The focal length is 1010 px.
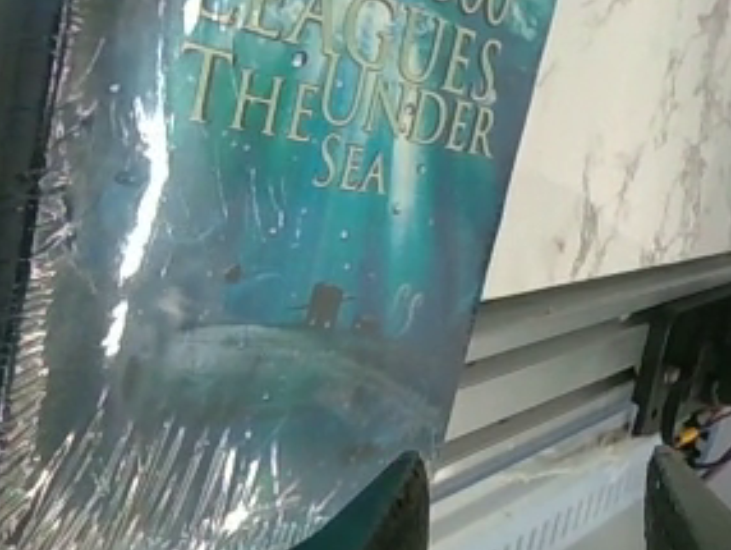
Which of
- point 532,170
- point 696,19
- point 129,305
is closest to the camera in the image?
point 129,305

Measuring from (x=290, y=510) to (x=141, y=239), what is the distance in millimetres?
89

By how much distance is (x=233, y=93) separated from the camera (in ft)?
0.653

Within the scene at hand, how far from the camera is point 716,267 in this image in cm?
52.9

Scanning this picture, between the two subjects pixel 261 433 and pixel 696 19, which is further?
pixel 696 19

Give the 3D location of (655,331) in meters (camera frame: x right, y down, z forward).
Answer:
(0.140, 0.027, 0.471)

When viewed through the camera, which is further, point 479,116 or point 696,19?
point 696,19

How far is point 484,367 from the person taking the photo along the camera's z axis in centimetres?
36.1

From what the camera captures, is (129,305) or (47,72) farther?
(129,305)

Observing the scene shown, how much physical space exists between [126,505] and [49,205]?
0.065 m

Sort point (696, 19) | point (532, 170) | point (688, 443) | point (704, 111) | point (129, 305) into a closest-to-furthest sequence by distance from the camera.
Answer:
1. point (129, 305)
2. point (532, 170)
3. point (696, 19)
4. point (704, 111)
5. point (688, 443)

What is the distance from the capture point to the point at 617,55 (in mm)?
368

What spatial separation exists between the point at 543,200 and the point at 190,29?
19.5cm

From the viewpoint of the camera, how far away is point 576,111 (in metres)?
0.357

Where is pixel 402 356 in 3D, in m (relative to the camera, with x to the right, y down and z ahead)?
(0.010, 0.022, 0.267)

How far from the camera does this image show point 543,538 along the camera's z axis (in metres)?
0.441

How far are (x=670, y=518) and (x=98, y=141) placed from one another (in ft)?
0.383

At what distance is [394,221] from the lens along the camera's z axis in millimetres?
249

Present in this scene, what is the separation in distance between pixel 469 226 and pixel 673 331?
233 mm

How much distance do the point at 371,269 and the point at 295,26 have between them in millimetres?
65

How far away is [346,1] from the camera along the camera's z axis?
0.705 ft

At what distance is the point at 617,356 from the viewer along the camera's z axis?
0.452 m

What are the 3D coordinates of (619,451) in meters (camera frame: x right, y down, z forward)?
(0.125, 0.087, 0.478)
